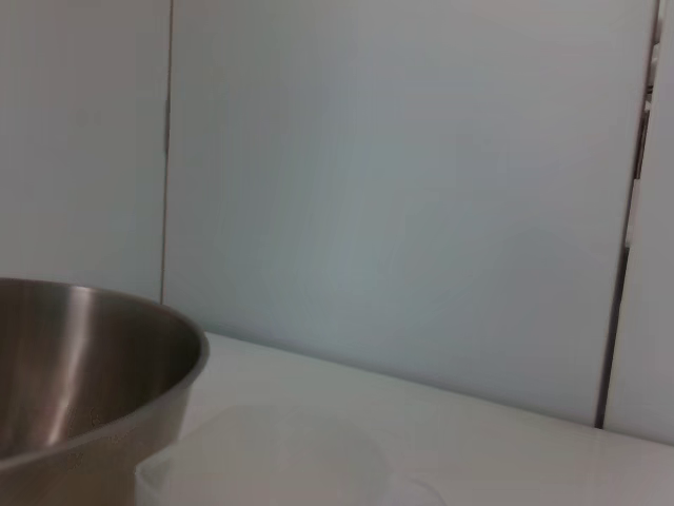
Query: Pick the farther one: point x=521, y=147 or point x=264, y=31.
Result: point x=264, y=31
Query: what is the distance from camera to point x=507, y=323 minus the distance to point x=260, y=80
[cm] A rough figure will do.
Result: around -7 cm
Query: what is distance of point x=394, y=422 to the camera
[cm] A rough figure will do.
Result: around 43 cm
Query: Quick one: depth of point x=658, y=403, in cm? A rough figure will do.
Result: around 43 cm
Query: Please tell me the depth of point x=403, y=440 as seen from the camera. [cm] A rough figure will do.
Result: around 40 cm
